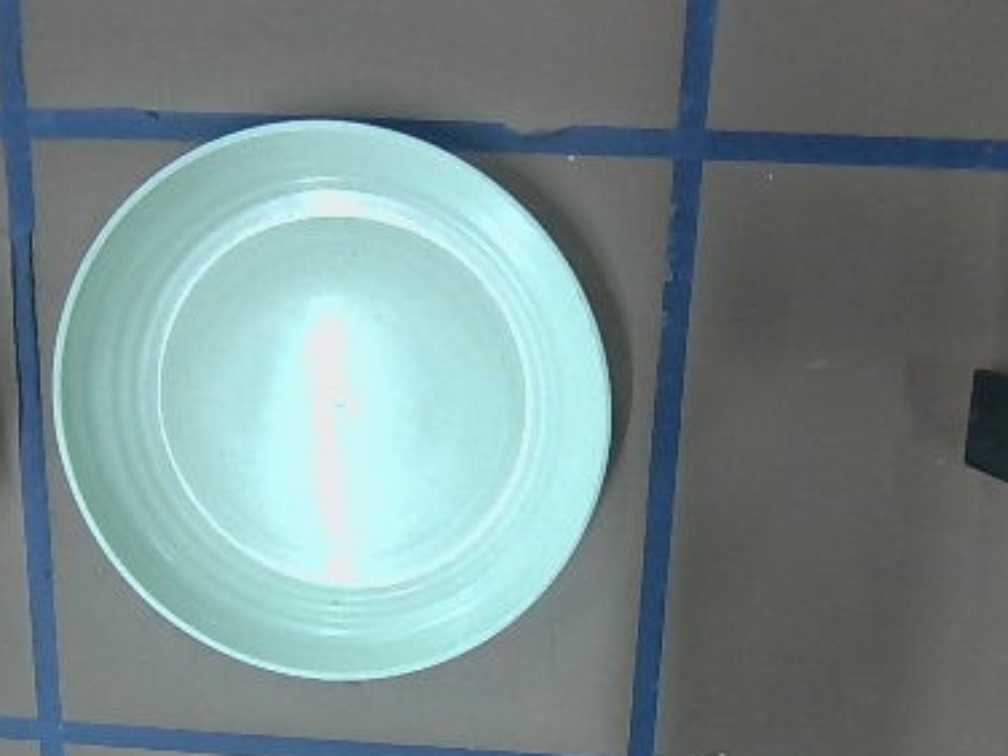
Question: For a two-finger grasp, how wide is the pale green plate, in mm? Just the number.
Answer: 196

